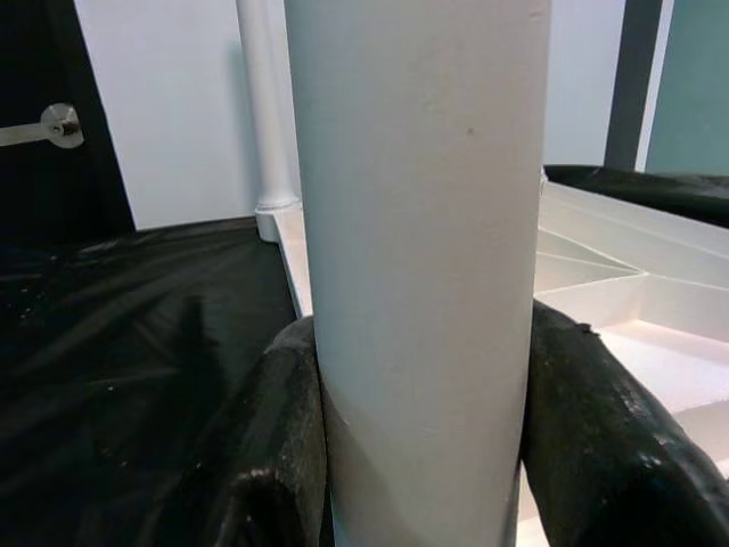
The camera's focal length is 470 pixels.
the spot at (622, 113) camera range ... 78.3 cm
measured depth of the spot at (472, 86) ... 6.0 cm
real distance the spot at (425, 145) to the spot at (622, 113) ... 87.2 cm
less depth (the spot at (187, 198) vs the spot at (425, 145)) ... The spot at (425, 145)
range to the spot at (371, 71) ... 6.1 cm
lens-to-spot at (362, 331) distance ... 7.0 cm
